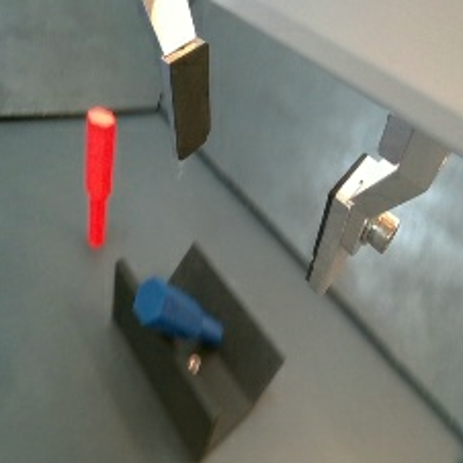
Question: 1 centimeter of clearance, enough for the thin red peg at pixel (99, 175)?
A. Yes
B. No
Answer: B

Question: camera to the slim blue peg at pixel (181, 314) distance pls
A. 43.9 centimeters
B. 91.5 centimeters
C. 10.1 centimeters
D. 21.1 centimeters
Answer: D

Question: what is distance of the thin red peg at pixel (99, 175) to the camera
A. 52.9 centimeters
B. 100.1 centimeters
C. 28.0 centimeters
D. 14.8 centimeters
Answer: C

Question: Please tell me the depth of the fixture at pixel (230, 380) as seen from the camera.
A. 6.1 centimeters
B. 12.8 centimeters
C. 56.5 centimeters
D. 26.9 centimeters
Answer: D

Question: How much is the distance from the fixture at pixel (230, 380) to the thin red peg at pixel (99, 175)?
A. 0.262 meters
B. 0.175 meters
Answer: B

